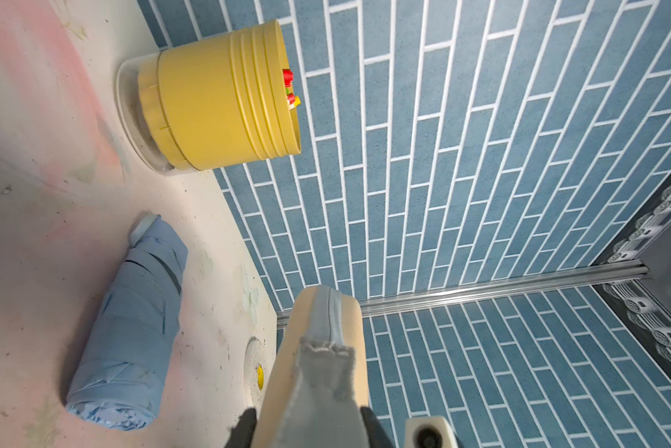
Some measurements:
(1) What's the along-axis gap between the gripper tips and the light blue umbrella?
Solution: 9.2 cm
(2) The light blue umbrella sideways from the fingers: how far?
Solution: Left 11.8 cm
